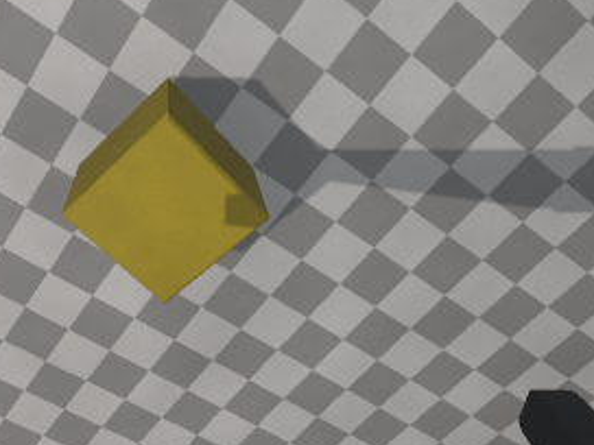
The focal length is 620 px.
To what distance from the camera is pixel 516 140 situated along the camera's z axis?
248mm

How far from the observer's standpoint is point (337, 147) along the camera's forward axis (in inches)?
9.28

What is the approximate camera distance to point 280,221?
24.4 centimetres

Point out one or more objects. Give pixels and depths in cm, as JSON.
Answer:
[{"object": "block", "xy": [164, 195], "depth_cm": 18.2}]

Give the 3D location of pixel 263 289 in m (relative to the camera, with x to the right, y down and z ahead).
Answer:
(-0.015, 0.028, 0.256)

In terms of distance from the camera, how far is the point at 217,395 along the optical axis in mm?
277

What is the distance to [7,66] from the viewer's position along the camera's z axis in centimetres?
20.0

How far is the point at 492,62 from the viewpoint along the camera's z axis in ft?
0.765

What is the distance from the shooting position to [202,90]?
21.7 centimetres

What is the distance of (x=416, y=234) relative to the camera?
0.258 metres
